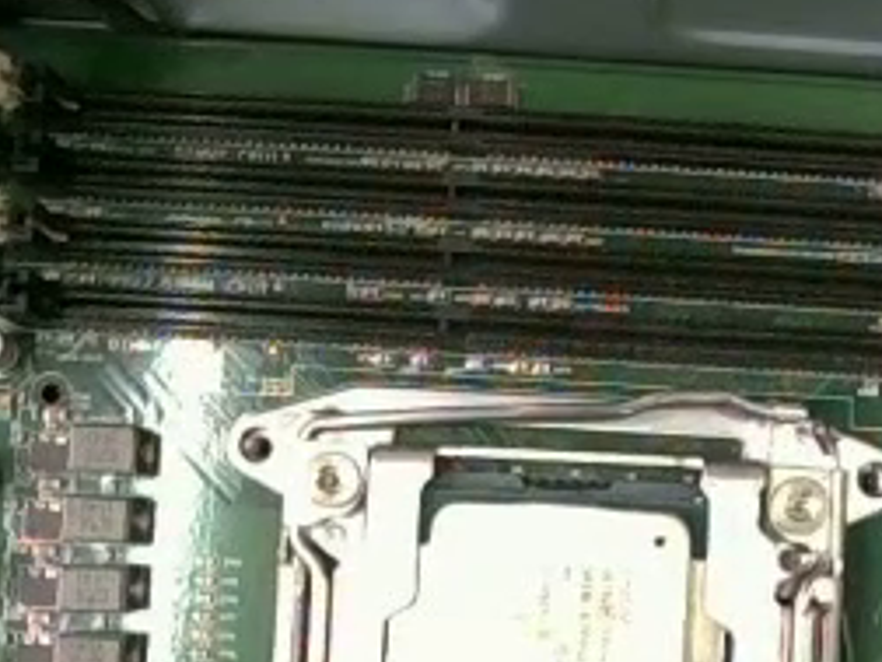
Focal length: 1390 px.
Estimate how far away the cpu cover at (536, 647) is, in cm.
20.5
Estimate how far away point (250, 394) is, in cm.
21.1
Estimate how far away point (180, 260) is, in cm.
21.0
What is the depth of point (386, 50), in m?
0.21
